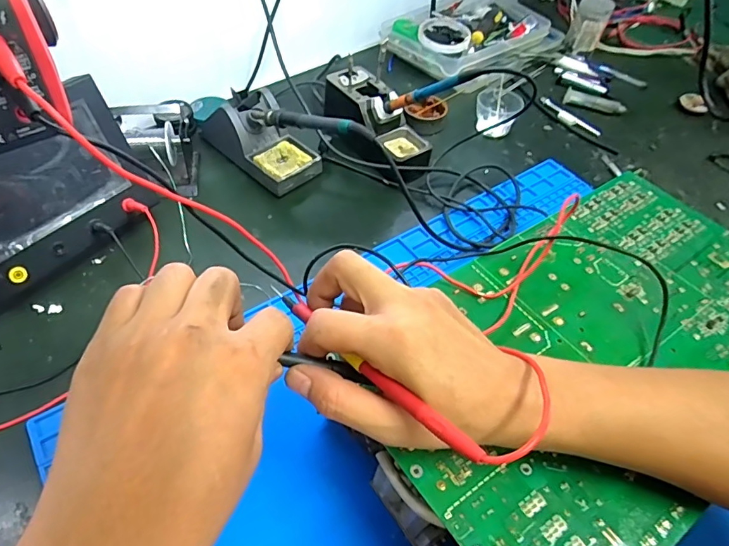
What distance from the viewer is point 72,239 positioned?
18.42 inches

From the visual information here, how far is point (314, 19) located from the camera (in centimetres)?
88.0

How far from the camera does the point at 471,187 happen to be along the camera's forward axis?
65.3cm

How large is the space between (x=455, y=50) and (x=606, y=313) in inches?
23.91

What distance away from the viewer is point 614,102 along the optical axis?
2.606 feet

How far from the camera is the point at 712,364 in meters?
0.364

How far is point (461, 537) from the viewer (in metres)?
0.269

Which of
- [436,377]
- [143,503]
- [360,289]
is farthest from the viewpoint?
[360,289]

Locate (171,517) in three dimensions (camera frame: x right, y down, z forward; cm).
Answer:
(-6.4, 8.1, 15.1)

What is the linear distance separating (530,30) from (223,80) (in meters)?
0.567

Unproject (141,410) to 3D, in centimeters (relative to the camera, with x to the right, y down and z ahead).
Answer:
(-8.0, 4.9, 16.3)

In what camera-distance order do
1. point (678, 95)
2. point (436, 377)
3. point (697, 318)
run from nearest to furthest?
point (436, 377), point (697, 318), point (678, 95)

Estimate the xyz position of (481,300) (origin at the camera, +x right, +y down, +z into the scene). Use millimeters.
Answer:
(89, 21, 377)

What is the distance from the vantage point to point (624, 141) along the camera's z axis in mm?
747

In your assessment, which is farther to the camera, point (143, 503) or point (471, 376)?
point (471, 376)

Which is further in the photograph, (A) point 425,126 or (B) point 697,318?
(A) point 425,126

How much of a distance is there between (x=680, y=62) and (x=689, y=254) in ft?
2.199

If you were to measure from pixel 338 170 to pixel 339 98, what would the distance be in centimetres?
10.3

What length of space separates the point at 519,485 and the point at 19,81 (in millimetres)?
339

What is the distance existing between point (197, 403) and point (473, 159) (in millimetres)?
610

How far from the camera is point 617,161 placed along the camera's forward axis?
719 millimetres

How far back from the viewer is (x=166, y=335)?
0.182 metres

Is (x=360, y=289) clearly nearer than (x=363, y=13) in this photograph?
Yes
